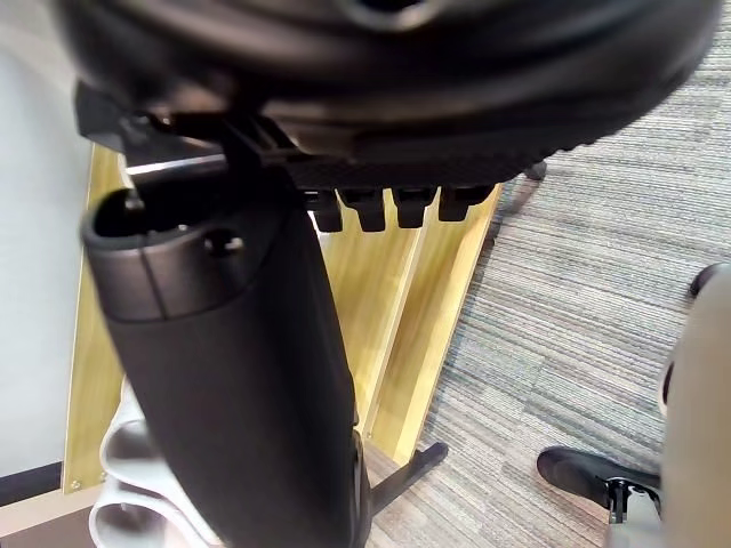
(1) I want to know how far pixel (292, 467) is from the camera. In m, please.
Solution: Around 0.068m
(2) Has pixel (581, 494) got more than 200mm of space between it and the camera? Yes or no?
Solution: Yes
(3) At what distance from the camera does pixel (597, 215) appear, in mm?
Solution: Around 523mm
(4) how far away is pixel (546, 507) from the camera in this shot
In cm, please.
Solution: Around 55.2cm
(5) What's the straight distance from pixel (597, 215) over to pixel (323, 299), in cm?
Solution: Around 57.8cm
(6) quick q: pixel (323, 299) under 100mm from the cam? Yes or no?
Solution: Yes
